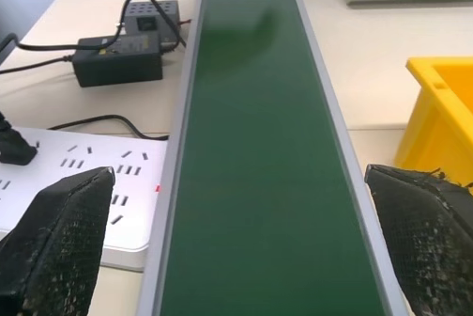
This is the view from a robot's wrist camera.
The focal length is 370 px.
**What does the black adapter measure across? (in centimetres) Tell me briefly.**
Probably around 4.2 centimeters.

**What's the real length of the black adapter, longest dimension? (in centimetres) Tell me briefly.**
Maybe 8.8 centimeters.

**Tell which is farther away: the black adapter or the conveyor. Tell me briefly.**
That's the black adapter.

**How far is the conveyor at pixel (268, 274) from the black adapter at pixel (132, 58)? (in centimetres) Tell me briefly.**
The distance is about 28.1 centimeters.

